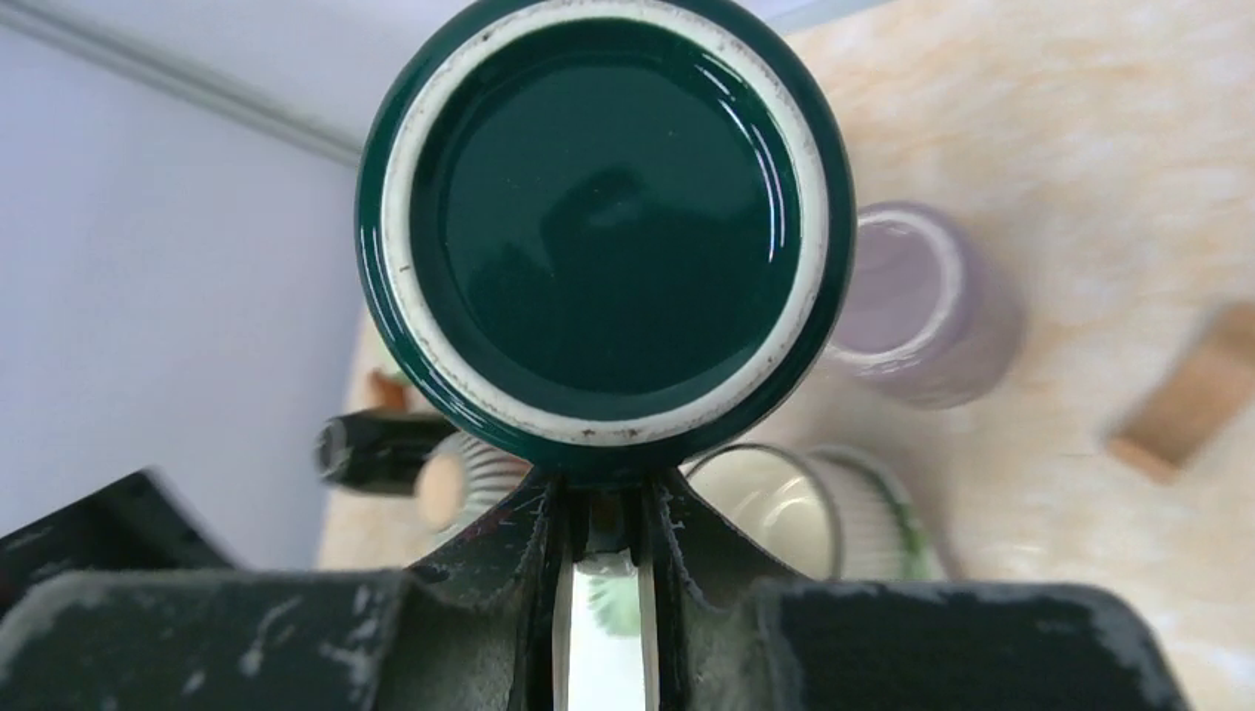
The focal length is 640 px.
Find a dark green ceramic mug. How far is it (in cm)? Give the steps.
Position in the image: (607, 193)
Edge pixels: (360, 240), (851, 240)
Span in pixels = 851 - 360 = 491 px
Actual span ~ 7.7 cm
Distance from the camera = focal length * actual span / span in pixels = 640 * 7.7 / 491 = 10.0 cm
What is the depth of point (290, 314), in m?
0.784
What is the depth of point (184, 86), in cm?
67.9
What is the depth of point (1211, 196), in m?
0.279
